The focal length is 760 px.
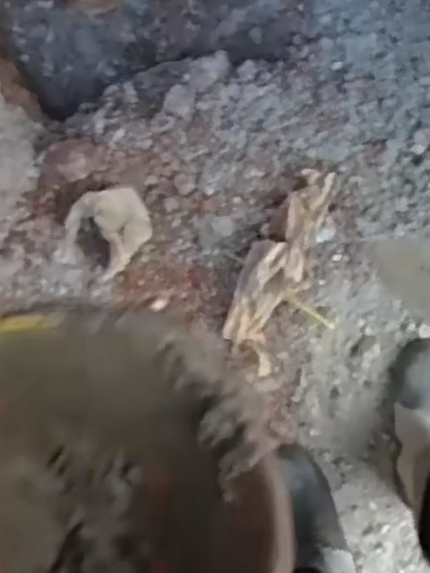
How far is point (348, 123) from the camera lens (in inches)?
48.43

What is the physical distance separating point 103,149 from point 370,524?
75.8 cm

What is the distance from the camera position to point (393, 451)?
1220 mm

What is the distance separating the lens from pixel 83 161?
4.239 ft

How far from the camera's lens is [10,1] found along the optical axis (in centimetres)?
167.6

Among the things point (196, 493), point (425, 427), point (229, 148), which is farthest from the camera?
point (229, 148)

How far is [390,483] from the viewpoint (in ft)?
4.02

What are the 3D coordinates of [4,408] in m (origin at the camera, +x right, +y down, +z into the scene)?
(-0.189, 0.109, 0.677)

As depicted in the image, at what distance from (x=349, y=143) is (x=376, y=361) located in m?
0.36

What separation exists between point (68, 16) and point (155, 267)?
72.8 centimetres

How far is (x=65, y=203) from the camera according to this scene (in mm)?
1302

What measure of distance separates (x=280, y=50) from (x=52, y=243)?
1.696 feet

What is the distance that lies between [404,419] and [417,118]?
0.47 metres

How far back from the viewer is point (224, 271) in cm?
126.9

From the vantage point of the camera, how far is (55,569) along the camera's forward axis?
0.67 m

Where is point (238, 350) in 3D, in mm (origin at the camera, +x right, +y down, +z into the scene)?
(39, 104, 1253)

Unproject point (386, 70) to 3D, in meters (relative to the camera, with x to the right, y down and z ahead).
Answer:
(0.273, -0.345, 1.211)

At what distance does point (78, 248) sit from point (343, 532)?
62.7cm

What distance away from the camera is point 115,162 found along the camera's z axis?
129.6cm

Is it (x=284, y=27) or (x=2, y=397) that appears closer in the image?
(x=2, y=397)

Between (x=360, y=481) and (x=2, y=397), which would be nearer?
(x=2, y=397)

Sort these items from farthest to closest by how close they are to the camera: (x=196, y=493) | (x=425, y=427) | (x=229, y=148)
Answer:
1. (x=229, y=148)
2. (x=425, y=427)
3. (x=196, y=493)

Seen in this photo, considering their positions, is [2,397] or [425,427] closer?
[2,397]
